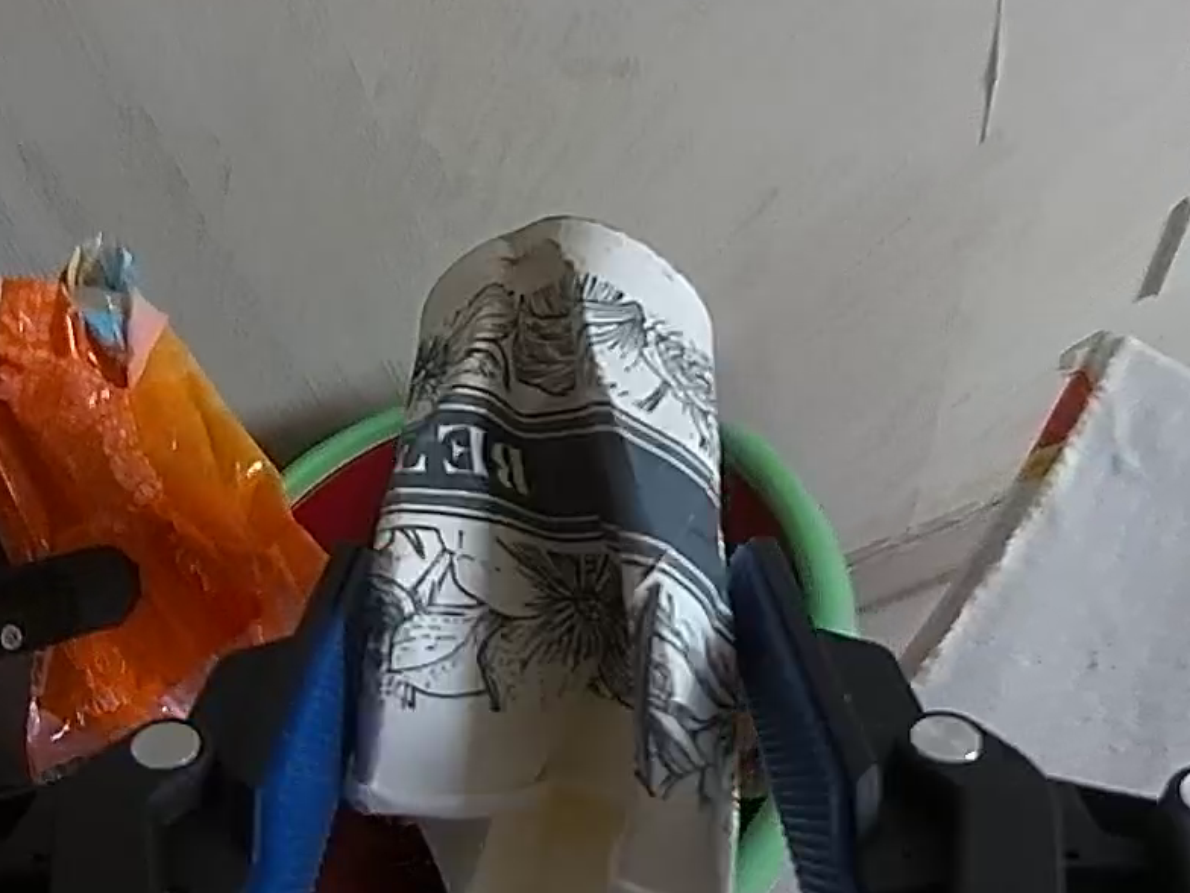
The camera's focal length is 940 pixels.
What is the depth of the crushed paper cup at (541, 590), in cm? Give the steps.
Physical span ≈ 4.2 cm
Edges: (366, 579), (728, 603)
Apparent span = √((728 − 366)² + (603 − 579)²) = 363 px
Distance = focal length × physical span ÷ apparent span = 940 × 4.2 ÷ 363 = 10.9 cm
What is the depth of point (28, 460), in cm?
17.8
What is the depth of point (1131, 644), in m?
0.276
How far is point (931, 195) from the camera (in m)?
0.418
